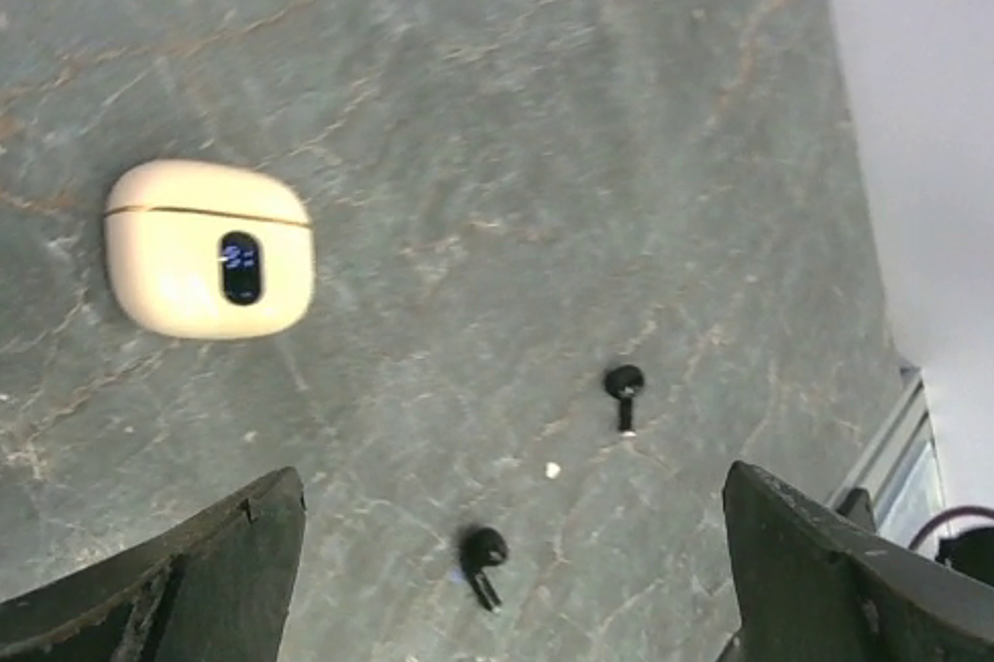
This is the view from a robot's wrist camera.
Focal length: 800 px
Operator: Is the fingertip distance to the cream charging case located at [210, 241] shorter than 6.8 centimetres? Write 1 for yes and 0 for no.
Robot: 0
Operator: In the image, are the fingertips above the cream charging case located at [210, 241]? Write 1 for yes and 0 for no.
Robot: 0
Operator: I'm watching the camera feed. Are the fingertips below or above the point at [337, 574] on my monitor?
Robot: above
